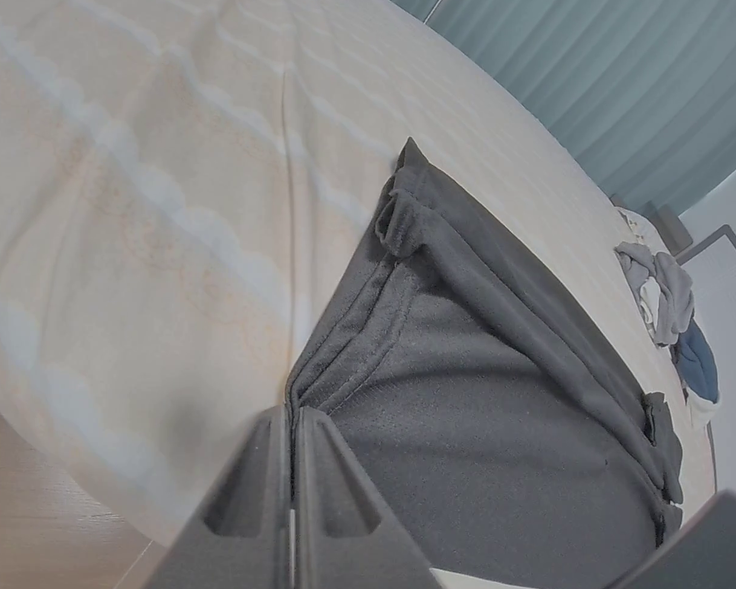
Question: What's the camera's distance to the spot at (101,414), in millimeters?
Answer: 66 millimeters

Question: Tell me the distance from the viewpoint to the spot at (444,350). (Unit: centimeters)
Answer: 14.8 centimeters

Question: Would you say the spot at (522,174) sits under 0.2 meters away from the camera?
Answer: No

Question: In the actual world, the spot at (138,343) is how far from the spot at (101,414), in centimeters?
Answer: 2.4 centimeters

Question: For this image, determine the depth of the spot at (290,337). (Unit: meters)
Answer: 0.109 meters

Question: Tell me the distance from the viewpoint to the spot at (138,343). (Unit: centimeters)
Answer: 7.5 centimeters

